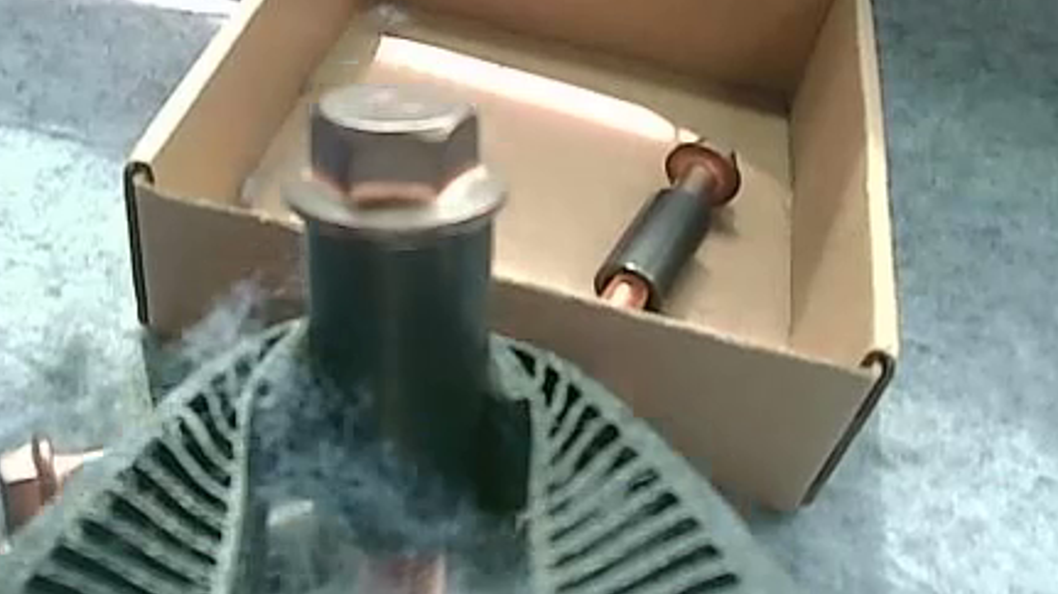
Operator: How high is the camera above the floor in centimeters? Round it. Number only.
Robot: 20
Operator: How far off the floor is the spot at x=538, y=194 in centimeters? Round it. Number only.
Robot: 0
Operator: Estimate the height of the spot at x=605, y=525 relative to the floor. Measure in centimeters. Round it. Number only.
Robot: 12
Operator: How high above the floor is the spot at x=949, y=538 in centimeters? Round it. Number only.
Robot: 0
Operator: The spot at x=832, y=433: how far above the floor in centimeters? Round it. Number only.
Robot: 3
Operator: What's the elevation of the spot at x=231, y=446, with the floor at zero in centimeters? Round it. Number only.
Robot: 11
